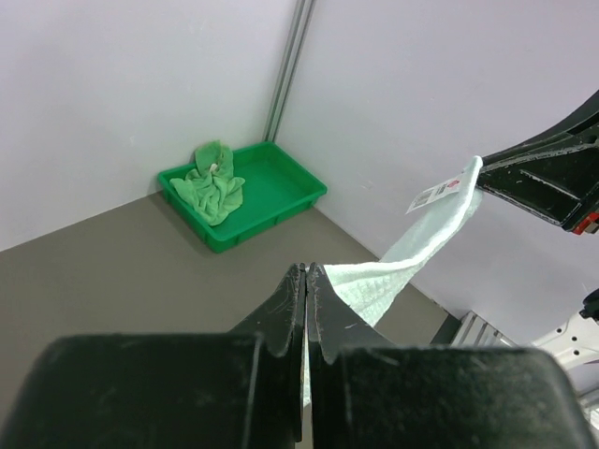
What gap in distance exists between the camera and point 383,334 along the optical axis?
0.795 metres

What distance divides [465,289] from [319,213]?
422 mm

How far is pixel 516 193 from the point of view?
0.928 ft

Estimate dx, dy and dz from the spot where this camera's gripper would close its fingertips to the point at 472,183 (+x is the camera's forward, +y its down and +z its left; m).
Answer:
(0.100, -0.047, -0.114)

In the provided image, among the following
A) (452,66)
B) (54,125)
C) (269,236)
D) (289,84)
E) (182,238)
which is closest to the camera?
(54,125)

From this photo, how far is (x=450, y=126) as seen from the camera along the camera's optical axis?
777mm

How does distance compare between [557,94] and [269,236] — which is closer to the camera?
[557,94]

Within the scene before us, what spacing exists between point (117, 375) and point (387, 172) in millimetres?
918

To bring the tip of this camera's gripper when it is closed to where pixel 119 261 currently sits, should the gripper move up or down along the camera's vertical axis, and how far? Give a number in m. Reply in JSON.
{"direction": "down", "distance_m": 0.054}

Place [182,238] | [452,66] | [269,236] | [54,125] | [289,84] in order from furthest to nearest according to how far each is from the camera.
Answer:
[289,84]
[269,236]
[182,238]
[452,66]
[54,125]

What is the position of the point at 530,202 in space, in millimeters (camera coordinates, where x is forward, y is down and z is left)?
(284, -18, -177)

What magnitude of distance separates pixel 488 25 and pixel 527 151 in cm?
53.1

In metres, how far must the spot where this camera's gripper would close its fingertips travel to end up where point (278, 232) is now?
0.774

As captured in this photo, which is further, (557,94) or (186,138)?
(186,138)

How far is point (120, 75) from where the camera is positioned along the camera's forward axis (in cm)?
63.6

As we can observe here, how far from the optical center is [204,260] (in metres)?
0.794

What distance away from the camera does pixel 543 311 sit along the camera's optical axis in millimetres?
808

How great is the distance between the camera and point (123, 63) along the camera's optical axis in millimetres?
626

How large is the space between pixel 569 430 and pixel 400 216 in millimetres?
935

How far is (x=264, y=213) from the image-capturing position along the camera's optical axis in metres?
0.950

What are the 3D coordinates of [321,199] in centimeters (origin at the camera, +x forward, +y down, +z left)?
(104.4, -7.2, -4.9)

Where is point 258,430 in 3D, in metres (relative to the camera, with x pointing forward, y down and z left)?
(0.042, 0.024, 0.005)

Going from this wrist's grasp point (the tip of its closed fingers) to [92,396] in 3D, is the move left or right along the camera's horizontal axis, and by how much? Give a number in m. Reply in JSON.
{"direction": "left", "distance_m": 0.019}

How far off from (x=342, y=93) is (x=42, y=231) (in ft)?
2.370

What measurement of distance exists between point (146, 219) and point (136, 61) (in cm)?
33.8

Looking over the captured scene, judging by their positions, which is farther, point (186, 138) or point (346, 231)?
point (346, 231)

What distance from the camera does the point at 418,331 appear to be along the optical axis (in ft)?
2.719
